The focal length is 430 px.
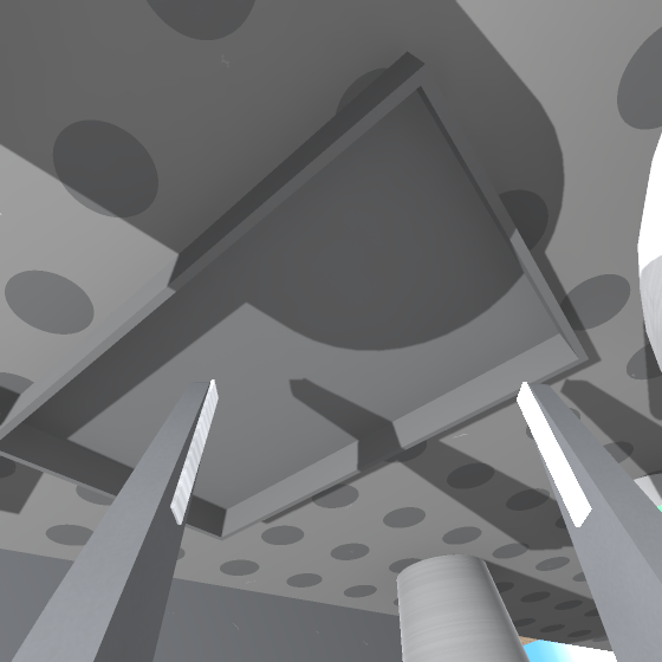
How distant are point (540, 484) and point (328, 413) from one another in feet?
0.417

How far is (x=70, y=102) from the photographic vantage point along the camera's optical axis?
0.293ft

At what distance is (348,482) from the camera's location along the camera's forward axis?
0.197m

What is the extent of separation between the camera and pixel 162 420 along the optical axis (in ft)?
0.502

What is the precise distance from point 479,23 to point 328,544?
0.237 m

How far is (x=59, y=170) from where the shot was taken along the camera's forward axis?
0.322ft

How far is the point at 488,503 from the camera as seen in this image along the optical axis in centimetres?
22.1

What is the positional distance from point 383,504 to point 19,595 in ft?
1.559

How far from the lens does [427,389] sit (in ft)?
0.505

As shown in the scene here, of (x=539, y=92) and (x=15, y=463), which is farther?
(x=15, y=463)

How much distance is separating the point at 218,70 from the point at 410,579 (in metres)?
0.277

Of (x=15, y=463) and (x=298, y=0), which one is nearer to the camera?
(x=298, y=0)

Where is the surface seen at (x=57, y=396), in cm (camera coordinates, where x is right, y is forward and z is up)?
(-9.0, 14.1, -2.2)

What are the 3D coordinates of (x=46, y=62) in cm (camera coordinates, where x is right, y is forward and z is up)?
(-5.6, 8.5, 5.3)

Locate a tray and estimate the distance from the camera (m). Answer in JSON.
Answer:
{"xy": [313, 320], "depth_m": 0.129}

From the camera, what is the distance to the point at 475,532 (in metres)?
0.243

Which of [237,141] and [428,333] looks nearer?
[237,141]

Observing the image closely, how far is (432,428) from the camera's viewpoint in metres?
0.151
